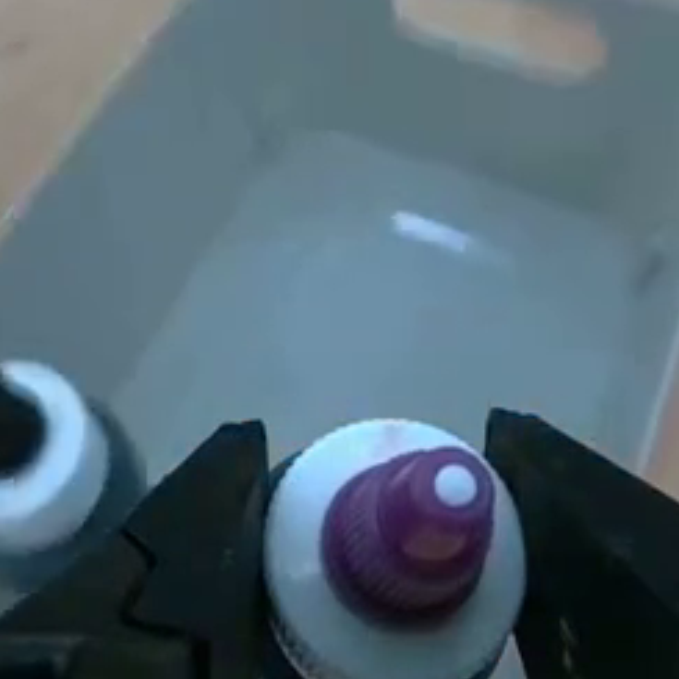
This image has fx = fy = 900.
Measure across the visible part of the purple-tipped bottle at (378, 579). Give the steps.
Real size: about 2.5 cm
Opposite edges: (264, 579), (522, 579)
Size in the image = 522 - 264 = 258 px
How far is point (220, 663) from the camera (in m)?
0.070
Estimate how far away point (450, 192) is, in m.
0.283
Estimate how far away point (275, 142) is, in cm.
28.7
